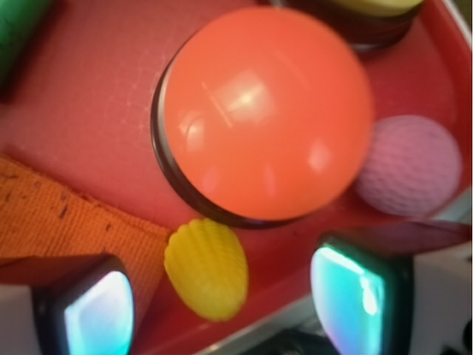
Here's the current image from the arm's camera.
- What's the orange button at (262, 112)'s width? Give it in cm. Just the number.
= 6.9
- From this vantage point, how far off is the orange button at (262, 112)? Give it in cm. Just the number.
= 7.5
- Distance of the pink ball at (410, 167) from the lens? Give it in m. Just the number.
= 0.079
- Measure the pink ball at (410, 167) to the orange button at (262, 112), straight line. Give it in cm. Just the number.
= 5.4
